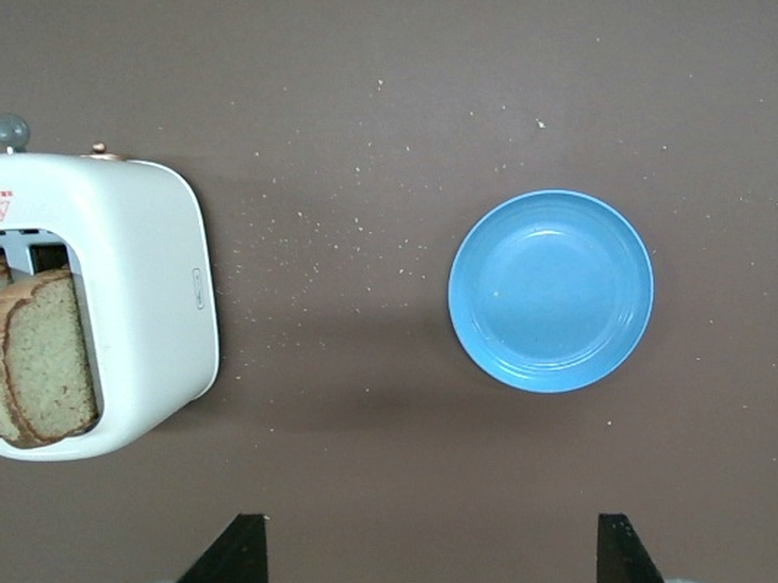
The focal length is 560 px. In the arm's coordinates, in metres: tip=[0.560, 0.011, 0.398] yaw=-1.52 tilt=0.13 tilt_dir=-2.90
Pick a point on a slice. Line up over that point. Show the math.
Slice: pixel (47, 386)
Spot straight below the gripper: (448, 291)
Error right in the image ≈ -0.260 m
Error up in the image ≈ -0.023 m
Image right, in the arm's axes = (cos(yaw), sin(yaw)) = (cos(-1.52), sin(-1.52)) = (0.051, -0.999)
Image up, in the arm's axes = (-sin(yaw), cos(yaw)) = (0.999, 0.051)
Move = error right * image right + error up * image up = -0.260 * (0.051, -0.999) + (-0.023) * (0.999, 0.051) = (-0.036, 0.259) m
New position = tip + move = (0.560, 0.011) + (-0.036, 0.259) = (0.524, 0.270) m
Distance to move = sqrt((-0.036)^2 + 0.259^2) = 0.261 m
Lined up already (within 0.02 m)? 0.261 >= 0.02, so no
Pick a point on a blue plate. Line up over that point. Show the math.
Blue plate: pixel (549, 284)
Spot straight below the gripper: (448, 291)
Error right in the image ≈ 0.099 m
Error up in the image ≈ 0.002 m
Image right, in the arm's axes = (cos(yaw), sin(yaw)) = (cos(-1.52), sin(-1.52)) = (0.051, -0.999)
Image up, in the arm's axes = (-sin(yaw), cos(yaw)) = (0.999, 0.051)
Move = error right * image right + error up * image up = 0.099 * (0.051, -0.999) + 0.002 * (0.999, 0.051) = (0.007, -0.099) m
New position = tip + move = (0.560, 0.011) + (0.007, -0.099) = (0.567, -0.088) m
Distance to move = sqrt(0.007^2 + (-0.099)^2) = 0.099 m
Lined up already (within 0.02 m)? 0.099 >= 0.02, so no
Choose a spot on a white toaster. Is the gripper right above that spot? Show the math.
White toaster: pixel (124, 219)
Spot straight below the gripper: (448, 291)
Error right in the image ≈ -0.231 m
Error up in the image ≈ 0.080 m
Image right, in the arm's axes = (cos(yaw), sin(yaw)) = (cos(-1.52), sin(-1.52)) = (0.051, -0.999)
Image up, in the arm's axes = (-sin(yaw), cos(yaw)) = (0.999, 0.051)
Move = error right * image right + error up * image up = -0.231 * (0.051, -0.999) + 0.080 * (0.999, 0.051) = (0.068, 0.235) m
New position = tip + move = (0.560, 0.011) + (0.068, 0.235) = (0.628, 0.246) m
Distance to move = sqrt(0.068^2 + 0.235^2) = 0.245 m
Lined up (within 0.02 m)? 0.245 >= 0.02, so no
